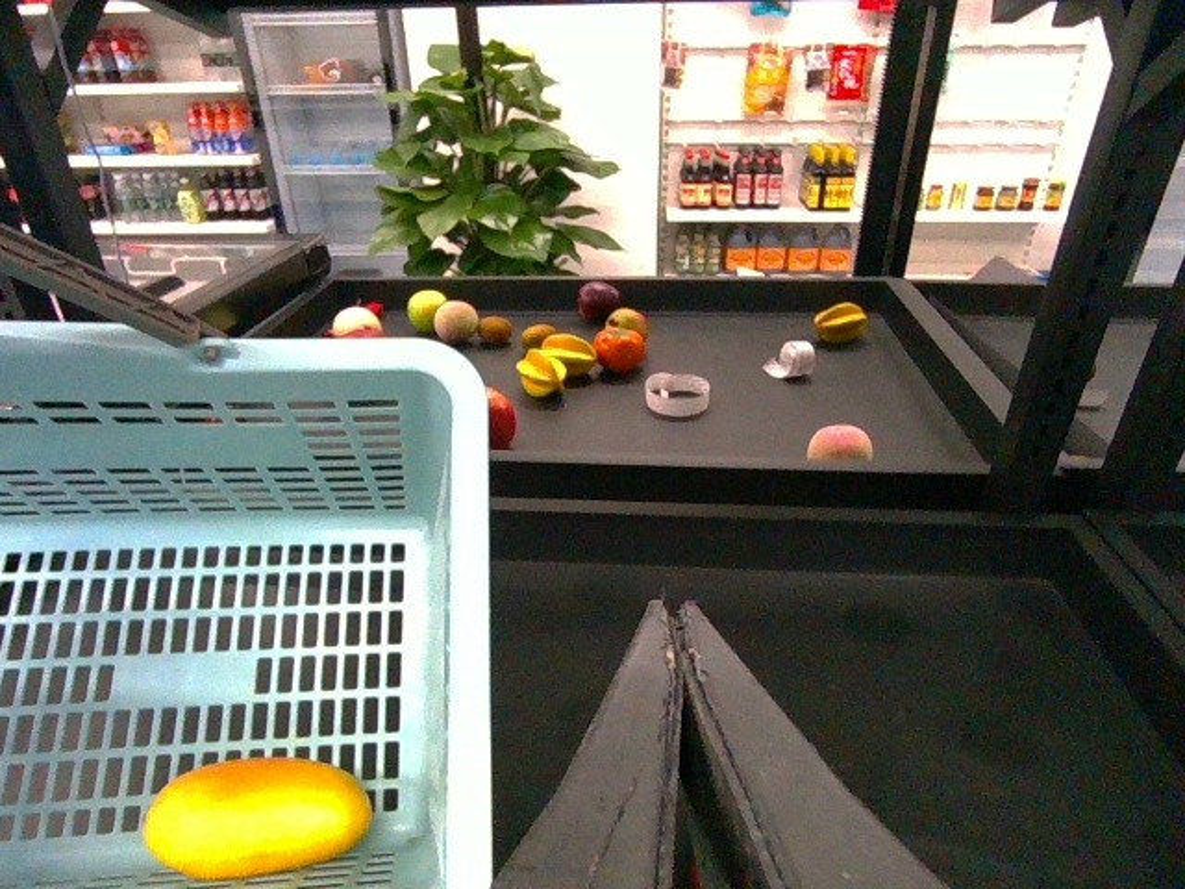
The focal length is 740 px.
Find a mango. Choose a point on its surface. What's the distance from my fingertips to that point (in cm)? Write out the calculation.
Where the fingertips would meet: at (651, 618), depth ≈ 10.0 cm
Mango: at (256, 813), depth ≈ 39.1 cm
Ahead = object depth − fingertip depth = 39.1 − 10.0 = 29.1 cm
Right of the fingertips ≈ -18.8 cm
Down from the fingertips ≈ 17.1 cm
Distance = √(ahead² + right² + down²) = √(29.1² + (-18.8)² + 17.1²) = 38.6 cm
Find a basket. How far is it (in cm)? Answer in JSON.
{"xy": [241, 391], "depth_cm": 36.3}
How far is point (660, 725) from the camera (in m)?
0.074
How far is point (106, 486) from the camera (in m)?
0.443
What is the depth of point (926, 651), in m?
0.687
